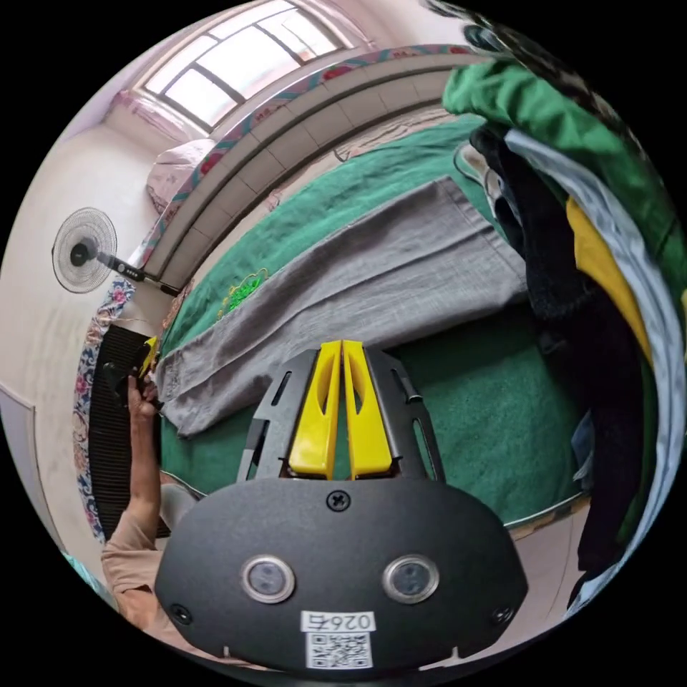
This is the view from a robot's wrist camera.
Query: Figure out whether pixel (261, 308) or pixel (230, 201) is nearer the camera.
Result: Pixel (261, 308)
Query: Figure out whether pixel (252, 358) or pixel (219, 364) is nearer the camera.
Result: Pixel (252, 358)
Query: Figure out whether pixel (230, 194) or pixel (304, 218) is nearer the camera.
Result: Pixel (304, 218)
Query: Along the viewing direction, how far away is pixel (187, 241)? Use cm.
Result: 138.8 cm
